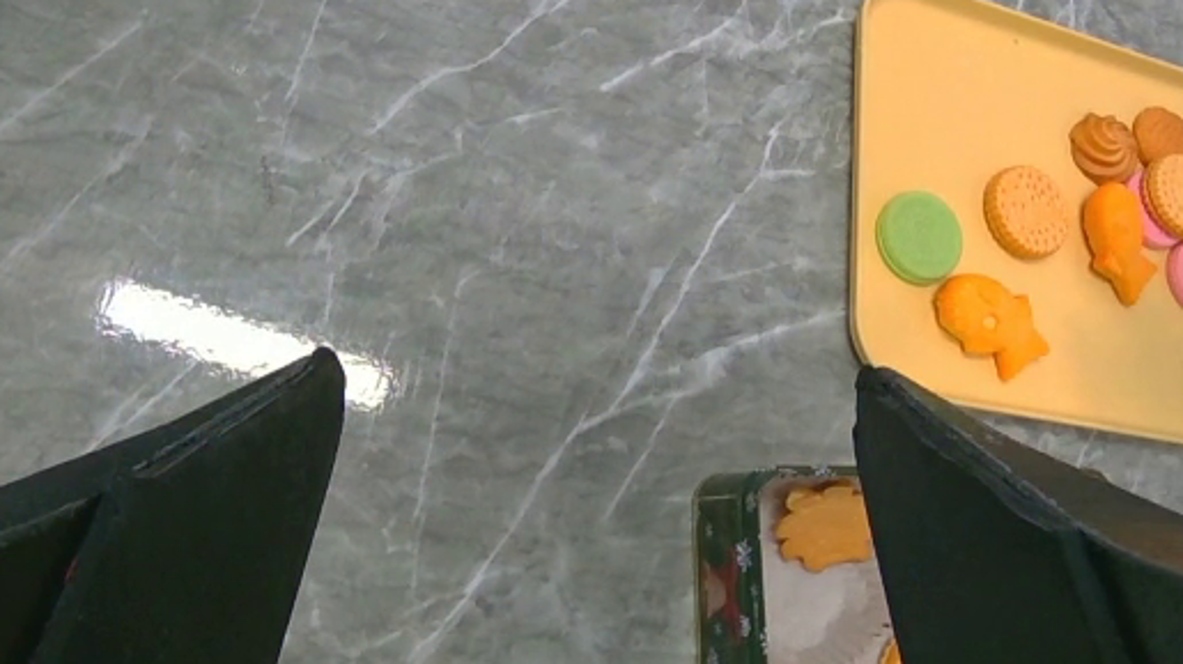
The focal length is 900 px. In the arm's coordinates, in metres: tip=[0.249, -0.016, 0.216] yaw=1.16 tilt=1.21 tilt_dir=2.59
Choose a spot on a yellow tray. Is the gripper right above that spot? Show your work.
Yellow tray: at (972, 86)
Where the gripper would land: (418, 474)
Gap right in the image ≈ 0.271 m
Gap up in the image ≈ 0.213 m
Image right, in the arm's axes = (cos(yaw), sin(yaw)) = (cos(1.16), sin(1.16)) = (0.399, 0.917)
Image up, in the arm's axes = (-sin(yaw), cos(yaw)) = (-0.917, 0.399)
Move = gap right × image right + gap up × image up = 0.271 × (0.399, 0.917) + 0.213 × (-0.917, 0.399) = (-0.087, 0.333) m
New position = tip + move = (0.249, -0.016) + (-0.087, 0.333) = (0.162, 0.317) m
Distance to move = √((-0.087)² + 0.333²) = 0.344 m
Lined up (within 0.02 m)? 0.344 ≥ 0.02, so no
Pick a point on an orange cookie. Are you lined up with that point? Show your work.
Orange cookie: at (1025, 210)
Where the gripper would land: (418, 474)
Gap right in the image ≈ 0.286 m
Gap up in the image ≈ 0.141 m
Image right, in the arm's axes = (cos(yaw), sin(yaw)) = (cos(1.16), sin(1.16)) = (0.399, 0.917)
Image up, in the arm's axes = (-sin(yaw), cos(yaw)) = (-0.917, 0.399)
Move = gap right × image right + gap up × image up = 0.286 × (0.399, 0.917) + 0.141 × (-0.917, 0.399) = (-0.015, 0.319) m
New position = tip + move = (0.249, -0.016) + (-0.015, 0.319) = (0.234, 0.303) m
Distance to move = √((-0.015)² + 0.319²) = 0.319 m
Lined up (within 0.02 m)? 0.319 ≥ 0.02, so no
